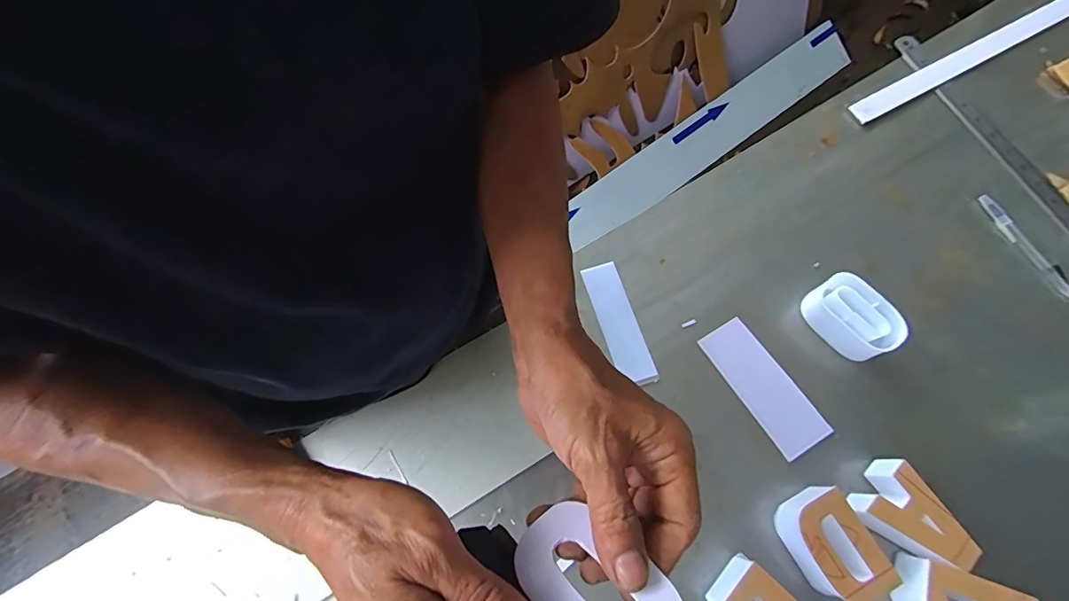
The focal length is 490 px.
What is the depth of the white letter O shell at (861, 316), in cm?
49.7
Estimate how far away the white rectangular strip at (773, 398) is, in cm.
49.3
